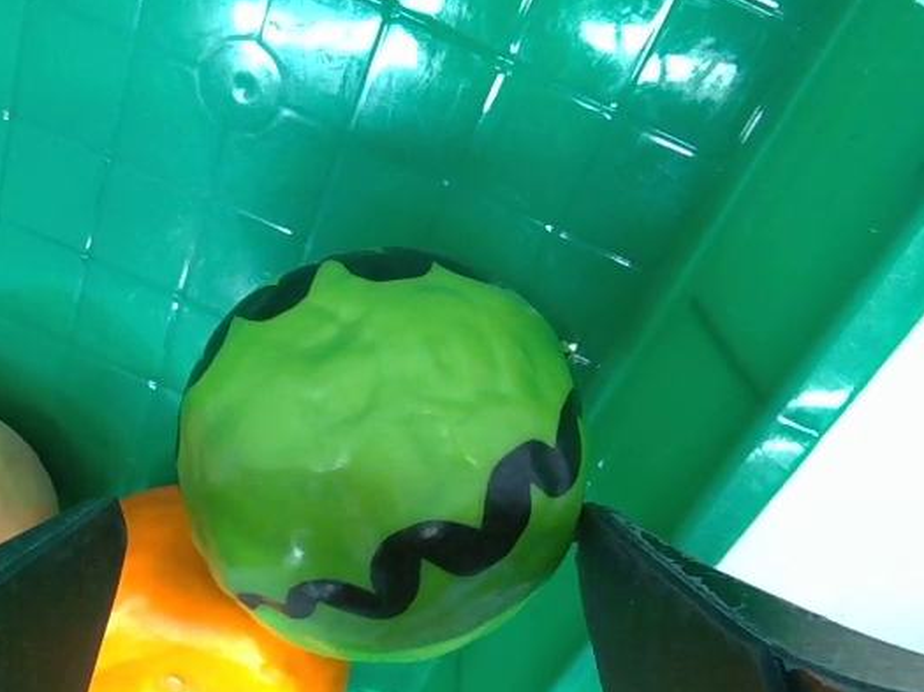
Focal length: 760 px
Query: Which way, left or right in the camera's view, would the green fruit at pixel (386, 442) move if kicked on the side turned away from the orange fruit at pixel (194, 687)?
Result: left
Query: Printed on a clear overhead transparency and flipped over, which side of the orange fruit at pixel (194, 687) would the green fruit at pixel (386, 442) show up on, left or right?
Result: left
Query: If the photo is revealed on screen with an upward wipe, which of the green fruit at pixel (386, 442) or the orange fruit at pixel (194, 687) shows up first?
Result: the orange fruit
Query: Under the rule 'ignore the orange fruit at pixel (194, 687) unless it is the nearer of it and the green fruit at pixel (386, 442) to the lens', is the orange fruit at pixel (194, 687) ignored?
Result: yes
